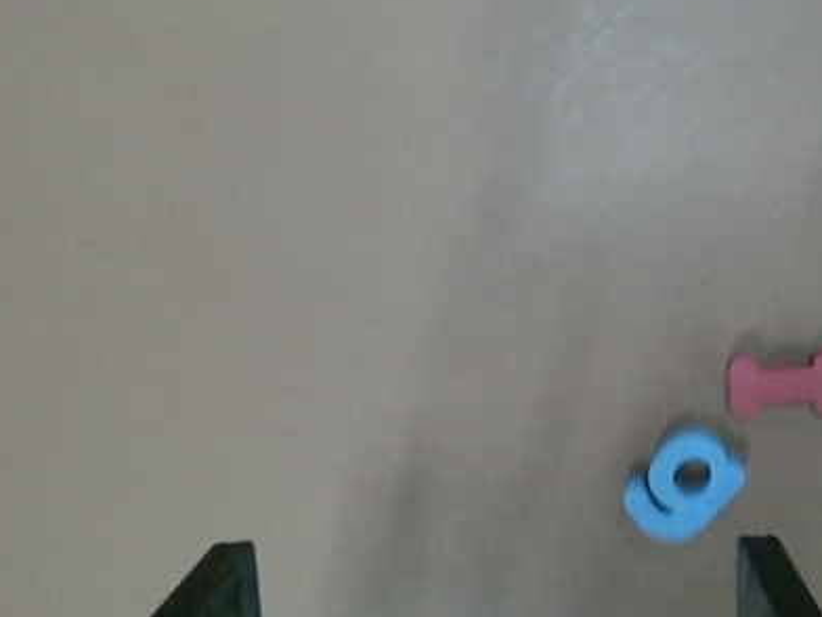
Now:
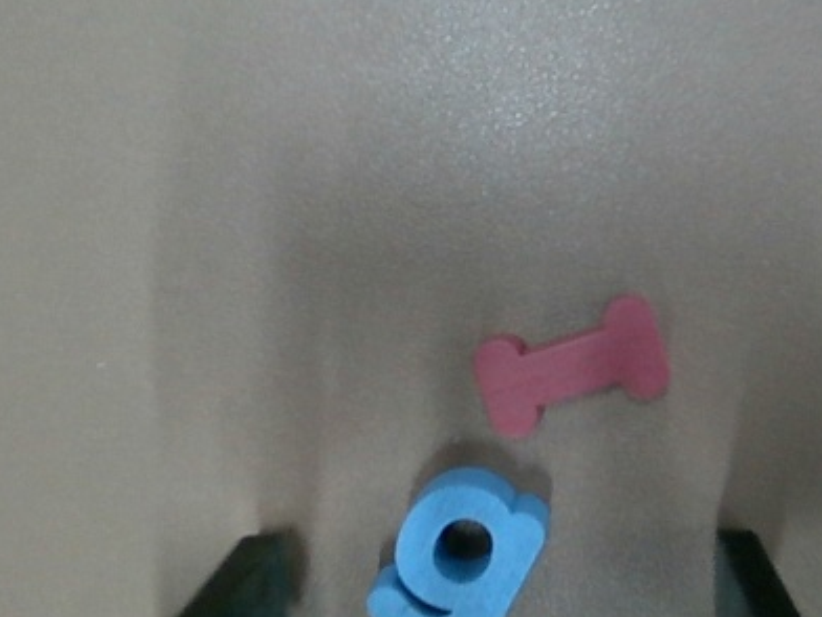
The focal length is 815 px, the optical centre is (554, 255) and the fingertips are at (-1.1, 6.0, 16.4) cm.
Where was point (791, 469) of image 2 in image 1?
out of view
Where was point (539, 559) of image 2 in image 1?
[738, 494]
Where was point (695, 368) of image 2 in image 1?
out of view
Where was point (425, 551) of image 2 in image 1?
[669, 472]
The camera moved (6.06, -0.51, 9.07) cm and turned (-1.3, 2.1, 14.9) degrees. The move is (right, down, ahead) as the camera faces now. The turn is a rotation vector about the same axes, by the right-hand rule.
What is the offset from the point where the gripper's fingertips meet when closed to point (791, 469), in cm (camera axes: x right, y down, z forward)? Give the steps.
In image 1: out of view, so can't triangulate
Depth ≈ 14.5 cm
Right of the camera = (x - centre x) · depth / focal length = (791 - 554) · 14.5 / 815 = 4.2 cm
Down from the camera = (y - centre y) · depth / focal length = (469 - 255) · 14.5 / 815 = 3.8 cm
Offset = (right, down, depth) - fingertips = (4.2, 3.8, 14.5) - (-1.1, 6.0, 16.4) = (5.3, -2.2, -1.9) cm
Between the fingers? no
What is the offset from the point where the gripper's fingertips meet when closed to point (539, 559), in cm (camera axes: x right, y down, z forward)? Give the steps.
In image 1: (738, 494)
Lens distortion: small
Without the rotation = (738, 494) rotated by (1.3, -2.1, -14.9) degrees = (758, 422)
Shift in x = 758 - 539 = 219 px
Pixels from centre = 758 - 554 = 204 px
Depth = (focal length · move right - pixels from centre · move ahead) / shift = (815 · 6.06 - 204 · 9.07) / 219 = (4938.9 - 1850.28) / 219 = 3088.62 / 219 = 14.1 cm
Right of the camera = (x - centre x) · depth / focal length = (539 - 554) · 14.1 / 815 = -0.3 cm
Down from the camera = (y - centre y) · depth / focal length = (559 - 255) · 14.1 / 815 = 5.3 cm
Offset = (right, down, depth) - fingertips = (-0.3, 5.3, 14.1) - (-1.1, 6.0, 16.4) = (0.8, -0.7, -2.3) cm
Between the fingers? yes
